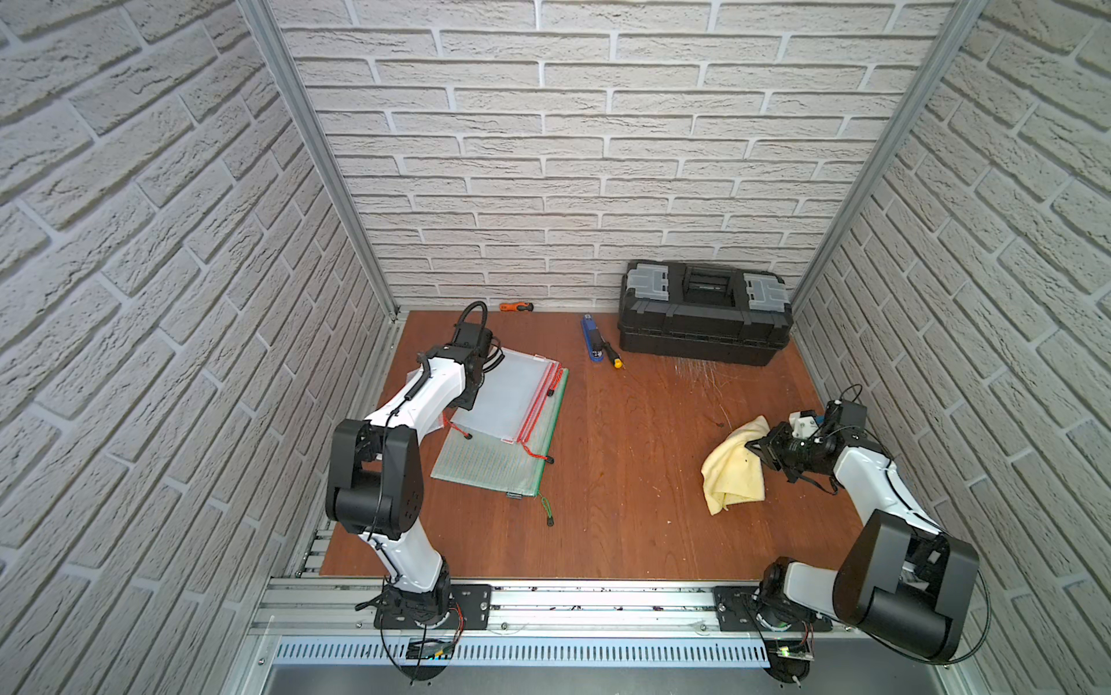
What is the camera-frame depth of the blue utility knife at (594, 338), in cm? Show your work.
Opposite edges: (587, 313), (601, 363)
Physical span: about 14.4 cm
Span in pixels = sqrt((601 - 587)^2 + (363 - 313)^2) = 52 px
Focal length: about 420 px
Depth = focal length * physical span / span in pixels = 420 * 14.4 / 52 = 116.3 cm
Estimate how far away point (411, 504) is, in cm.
49.9
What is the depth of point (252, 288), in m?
0.716
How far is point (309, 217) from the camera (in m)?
0.877
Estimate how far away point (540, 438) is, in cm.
97.2
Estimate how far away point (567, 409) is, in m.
1.025
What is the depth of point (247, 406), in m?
0.711
